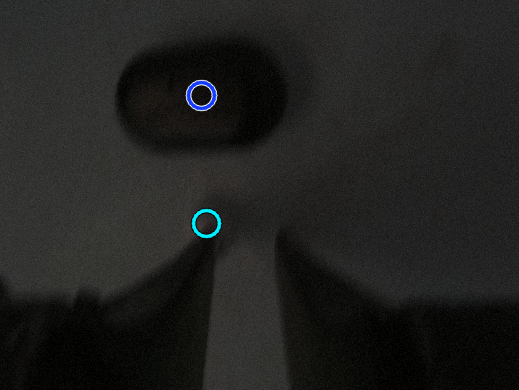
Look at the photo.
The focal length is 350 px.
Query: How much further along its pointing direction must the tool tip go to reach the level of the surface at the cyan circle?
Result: 0.008 meters.
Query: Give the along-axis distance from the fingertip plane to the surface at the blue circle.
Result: 0.022 meters.
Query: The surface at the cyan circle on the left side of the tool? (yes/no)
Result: Yes.
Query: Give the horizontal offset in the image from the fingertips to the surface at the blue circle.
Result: Left by 0.014 meters.
